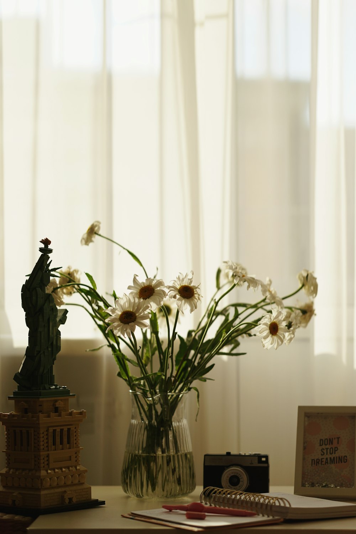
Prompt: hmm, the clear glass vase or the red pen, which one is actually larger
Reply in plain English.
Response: The bigger one is the clear glass vase.

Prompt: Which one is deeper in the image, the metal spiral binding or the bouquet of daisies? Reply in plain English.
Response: The bouquet of daisies sits farther back.

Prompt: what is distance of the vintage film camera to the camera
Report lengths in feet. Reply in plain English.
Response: Somewhere near 5ft.

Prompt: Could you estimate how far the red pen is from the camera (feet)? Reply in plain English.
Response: That's 4ft.

